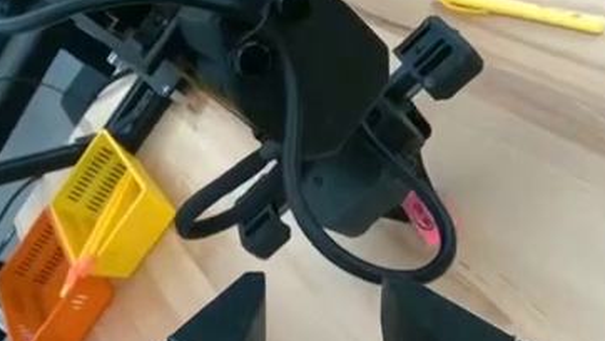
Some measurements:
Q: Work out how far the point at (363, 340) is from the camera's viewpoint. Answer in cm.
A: Maybe 37.0 cm.
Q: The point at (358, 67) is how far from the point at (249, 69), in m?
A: approx 0.046 m
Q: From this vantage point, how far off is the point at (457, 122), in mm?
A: Looks like 403 mm.
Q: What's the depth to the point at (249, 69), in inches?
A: Estimated at 8.0 in.
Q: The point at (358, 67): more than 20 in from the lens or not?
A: no
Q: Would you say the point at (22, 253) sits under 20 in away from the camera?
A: no
